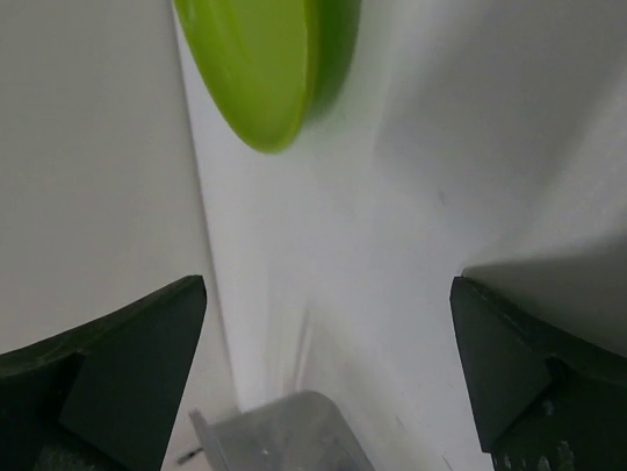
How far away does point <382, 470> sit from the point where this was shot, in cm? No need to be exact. 29 cm
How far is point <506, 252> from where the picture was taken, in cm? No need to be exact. 12 cm
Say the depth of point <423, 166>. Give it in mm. 143 mm
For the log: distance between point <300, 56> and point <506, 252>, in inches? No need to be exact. 4 in
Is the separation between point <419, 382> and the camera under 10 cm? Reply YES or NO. NO
